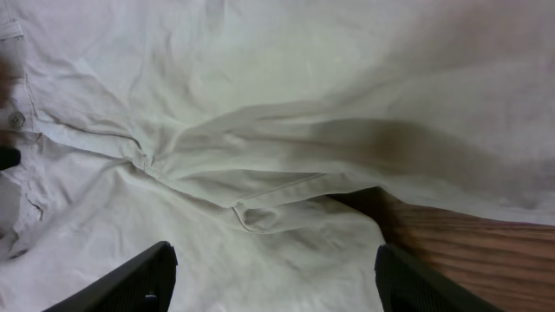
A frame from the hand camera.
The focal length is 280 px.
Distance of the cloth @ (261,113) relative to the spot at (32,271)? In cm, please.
Close to 35.3 centimeters.
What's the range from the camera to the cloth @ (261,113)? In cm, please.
Its depth is about 20.5 centimeters.
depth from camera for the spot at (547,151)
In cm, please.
Close to 15.9 centimeters.
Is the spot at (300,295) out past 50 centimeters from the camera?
No
